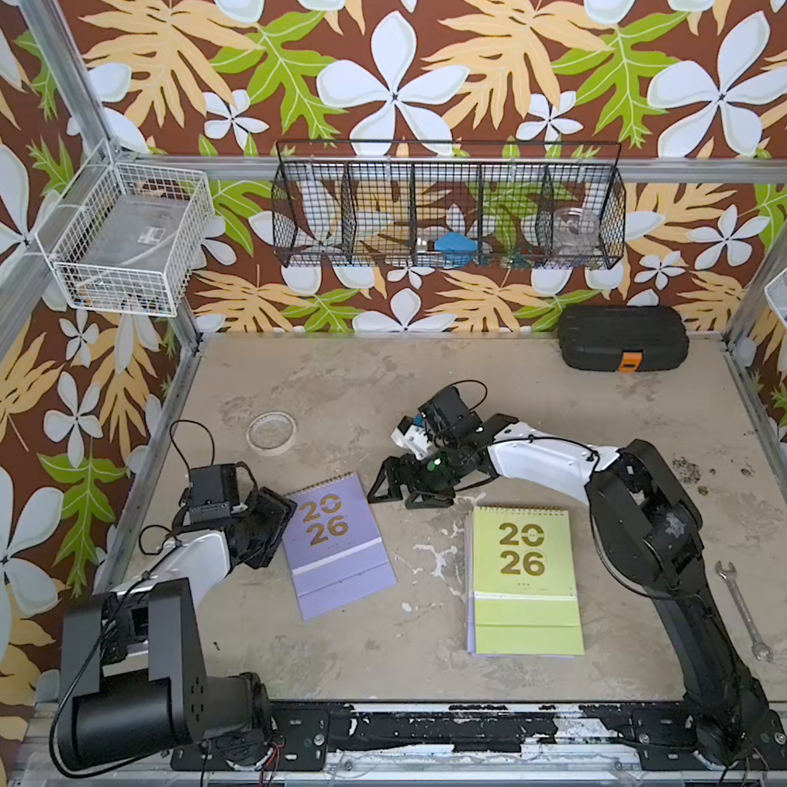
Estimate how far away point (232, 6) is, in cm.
78.3
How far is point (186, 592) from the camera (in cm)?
47.2
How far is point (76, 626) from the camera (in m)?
0.448
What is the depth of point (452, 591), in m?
0.888
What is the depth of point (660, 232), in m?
1.076
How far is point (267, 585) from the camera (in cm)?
89.3
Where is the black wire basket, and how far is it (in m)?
(374, 205), 1.014 m
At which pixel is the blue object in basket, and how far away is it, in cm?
(453, 247), 95.9 cm
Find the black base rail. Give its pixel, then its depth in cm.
(665, 732), 76.1 cm
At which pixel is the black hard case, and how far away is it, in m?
(605, 338), 1.171 m
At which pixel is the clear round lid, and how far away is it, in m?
(272, 432), 1.075 m
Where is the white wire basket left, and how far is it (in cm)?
(126, 240), 86.7 cm
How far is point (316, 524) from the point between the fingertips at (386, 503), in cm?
12.1
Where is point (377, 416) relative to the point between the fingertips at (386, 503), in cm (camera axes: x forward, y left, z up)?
16.2, 3.2, 13.8
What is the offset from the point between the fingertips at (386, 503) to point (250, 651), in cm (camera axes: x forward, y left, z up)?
-10.9, 19.2, -19.7
